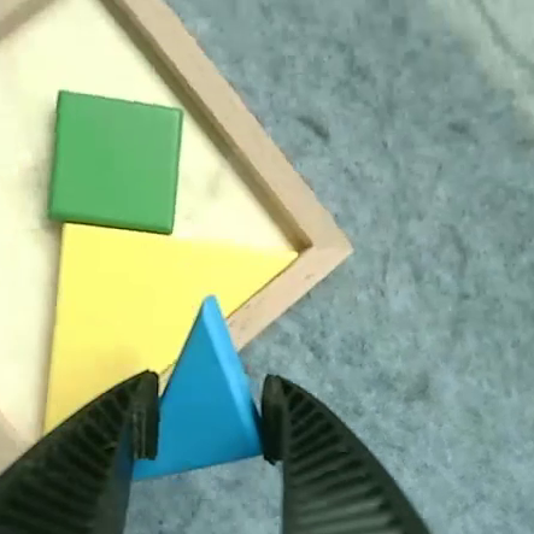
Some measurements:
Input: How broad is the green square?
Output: around 35 mm
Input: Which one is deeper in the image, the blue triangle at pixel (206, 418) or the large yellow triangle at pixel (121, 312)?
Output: the large yellow triangle
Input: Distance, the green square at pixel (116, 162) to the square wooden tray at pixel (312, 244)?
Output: around 62 mm
